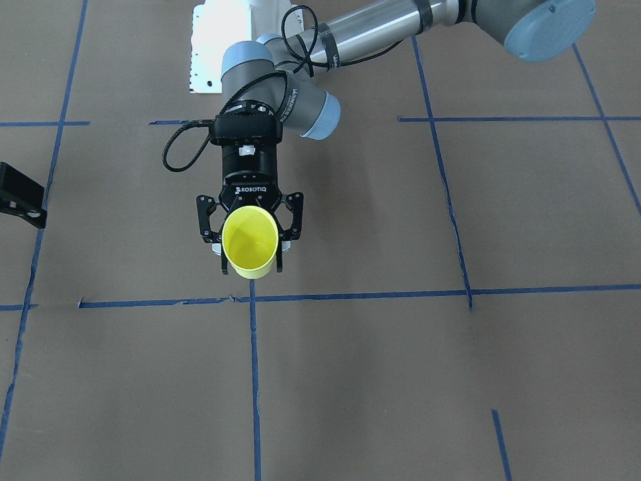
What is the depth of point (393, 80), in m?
1.06
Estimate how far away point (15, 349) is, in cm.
77.9
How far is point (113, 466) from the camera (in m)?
0.72
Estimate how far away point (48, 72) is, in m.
1.02
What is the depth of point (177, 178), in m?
0.93
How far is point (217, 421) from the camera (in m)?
0.75
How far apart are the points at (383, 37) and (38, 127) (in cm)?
71.7
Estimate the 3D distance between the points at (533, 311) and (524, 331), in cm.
4.2
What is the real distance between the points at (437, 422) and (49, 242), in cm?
76.0
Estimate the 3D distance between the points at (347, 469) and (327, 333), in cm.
21.8
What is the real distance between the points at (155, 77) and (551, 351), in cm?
97.2
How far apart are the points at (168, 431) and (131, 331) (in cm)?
18.1
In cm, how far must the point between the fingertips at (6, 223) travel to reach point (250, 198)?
28.5
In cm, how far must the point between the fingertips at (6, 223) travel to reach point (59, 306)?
33.4
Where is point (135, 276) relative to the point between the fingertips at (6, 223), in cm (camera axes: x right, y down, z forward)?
4.1, 8.2, 32.5
